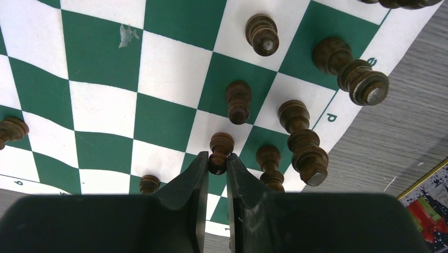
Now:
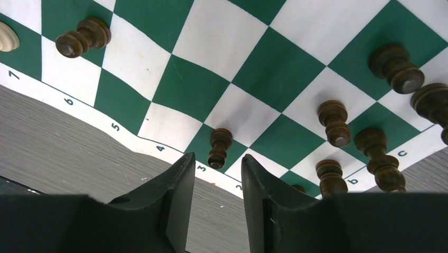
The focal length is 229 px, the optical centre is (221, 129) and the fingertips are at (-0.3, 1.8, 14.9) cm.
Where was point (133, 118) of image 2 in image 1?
[72, 185]
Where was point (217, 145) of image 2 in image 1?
[144, 191]
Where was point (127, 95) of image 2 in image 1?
[60, 167]
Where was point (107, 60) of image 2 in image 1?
[33, 144]
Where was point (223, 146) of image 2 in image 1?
[149, 191]
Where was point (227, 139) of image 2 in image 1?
[151, 185]
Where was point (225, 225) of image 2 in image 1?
out of view
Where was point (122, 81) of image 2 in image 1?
[51, 157]
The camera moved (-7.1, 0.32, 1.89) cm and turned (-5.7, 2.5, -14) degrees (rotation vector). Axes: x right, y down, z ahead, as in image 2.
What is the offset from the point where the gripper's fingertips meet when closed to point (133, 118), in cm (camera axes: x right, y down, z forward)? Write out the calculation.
Match in image 1: (72, 185)
Lens distortion: small
Without the rotation = (72, 185) rotated by (5.7, -2.5, 14) degrees = (53, 124)
Parallax in x = 53 - 133 = -80 px
Pixels from centre = 53 - 221 = -168 px
Depth = (focal length * move right - pixels from centre * move ahead) / parallax = (229 * (-7.1) - (-168) * 1.89) / (-80) = (-1625.9 - (-317.52)) / (-80) = -1308.38 / (-80) = 16.4 cm
Right of the camera = (x - centre x) * depth / focal length = (133 - 221) * 16.4 / 229 = -6.3 cm
Down from the camera = (y - centre y) * depth / focal length = (118 - 129) * 16.4 / 229 = -0.8 cm
From the fingertips = (right, down, depth) - fingertips = (-6.3, -0.8, 16.4) - (-0.3, 1.8, 14.9) = (-6.0, -2.6, 1.5) cm
Is that point where the fingertips would close? no
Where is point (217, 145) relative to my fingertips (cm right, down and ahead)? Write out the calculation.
Match in image 1: (144, 191)
Lens distortion: small
Without the rotation = (144, 191) rotated by (5.7, -2.5, 14) degrees = (124, 147)
Parallax in x = 124 - 217 = -93 px
Pixels from centre = 124 - 221 = -97 px
Depth = (focal length * move right - pixels from centre * move ahead) / parallax = (229 * (-7.1) - (-97) * 1.89) / (-93) = (-1625.9 - (-183.33)) / (-93) = -1442.57 / (-93) = 15.5 cm
Right of the camera = (x - centre x) * depth / focal length = (217 - 221) * 15.5 / 229 = -0.3 cm
Down from the camera = (y - centre y) * depth / focal length = (145 - 129) * 15.5 / 229 = 1.1 cm
From the fingertips = (right, down, depth) - fingertips = (-0.3, 1.1, 15.5) - (-0.3, 1.8, 14.9) = (0.0, -0.7, 0.6) cm
Is that point where the fingertips would close? maybe
